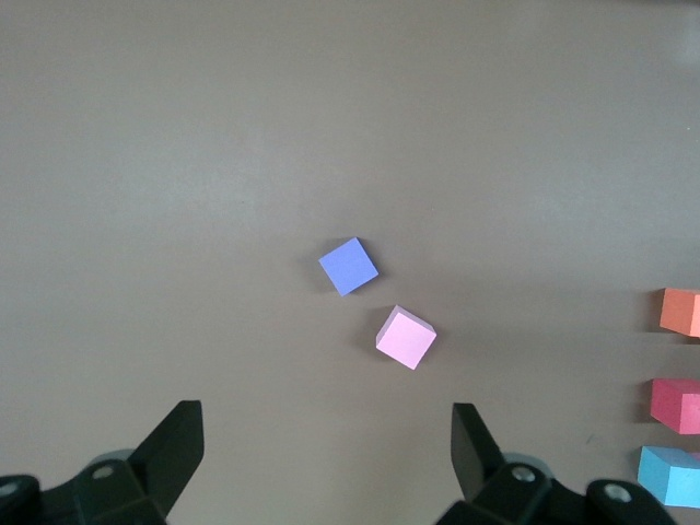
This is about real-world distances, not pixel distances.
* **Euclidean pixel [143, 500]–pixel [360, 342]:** 22.5 inches
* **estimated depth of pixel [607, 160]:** 24.7 inches
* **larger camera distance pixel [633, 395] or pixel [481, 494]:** pixel [633, 395]
